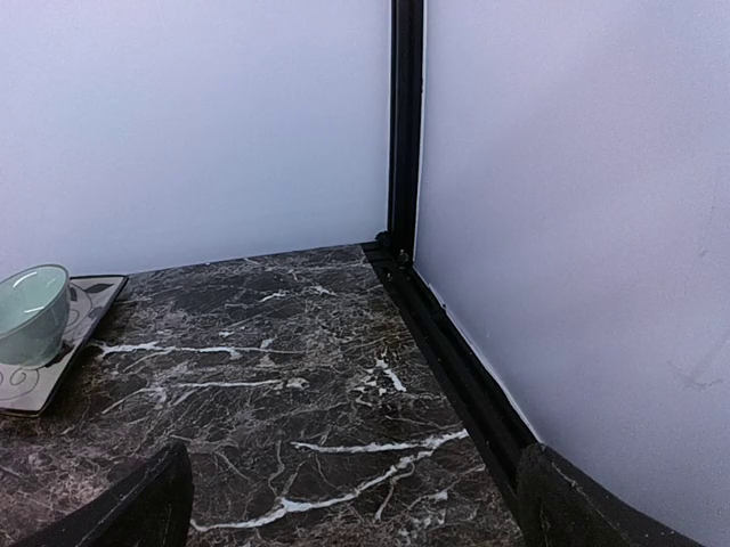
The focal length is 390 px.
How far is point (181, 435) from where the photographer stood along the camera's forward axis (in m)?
0.24

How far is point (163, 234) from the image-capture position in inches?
17.81

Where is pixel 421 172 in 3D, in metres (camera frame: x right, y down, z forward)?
(0.082, -0.124, 0.462)

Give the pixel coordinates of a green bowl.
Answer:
[29,308]

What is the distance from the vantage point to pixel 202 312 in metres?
0.36

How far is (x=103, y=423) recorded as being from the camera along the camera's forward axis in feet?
0.78

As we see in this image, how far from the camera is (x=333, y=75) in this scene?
16.45 inches

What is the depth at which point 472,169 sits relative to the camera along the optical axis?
1.142ft

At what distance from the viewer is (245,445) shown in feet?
0.77

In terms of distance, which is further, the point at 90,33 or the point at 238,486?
the point at 90,33

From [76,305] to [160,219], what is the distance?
150 mm

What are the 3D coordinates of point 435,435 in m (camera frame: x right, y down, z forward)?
(0.054, 0.108, 0.242)

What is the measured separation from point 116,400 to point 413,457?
0.749 ft

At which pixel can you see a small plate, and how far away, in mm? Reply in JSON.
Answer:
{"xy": [86, 301], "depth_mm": 355}

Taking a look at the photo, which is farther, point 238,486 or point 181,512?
point 238,486

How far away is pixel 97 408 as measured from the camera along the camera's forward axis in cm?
25.0

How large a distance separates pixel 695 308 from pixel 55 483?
1.285 feet

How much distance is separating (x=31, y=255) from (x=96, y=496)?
387 mm

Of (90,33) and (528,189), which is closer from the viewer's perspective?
(528,189)
